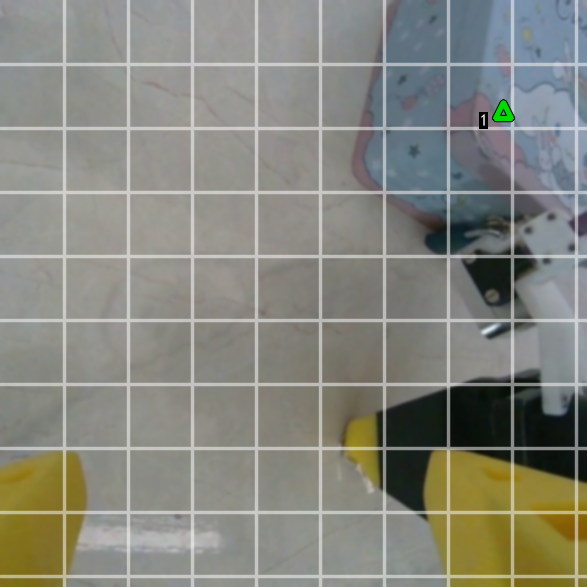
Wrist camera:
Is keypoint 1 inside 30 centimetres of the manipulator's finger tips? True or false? true
